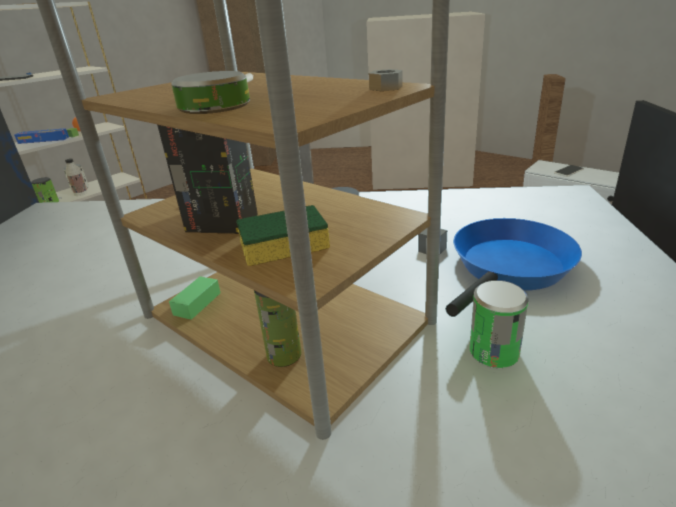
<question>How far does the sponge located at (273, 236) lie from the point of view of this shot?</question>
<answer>56.1 centimetres</answer>
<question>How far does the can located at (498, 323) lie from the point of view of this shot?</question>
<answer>61.4 centimetres</answer>
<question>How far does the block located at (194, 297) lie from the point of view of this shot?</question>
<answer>79.8 centimetres</answer>
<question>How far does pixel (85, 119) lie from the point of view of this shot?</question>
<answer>65.2 centimetres</answer>
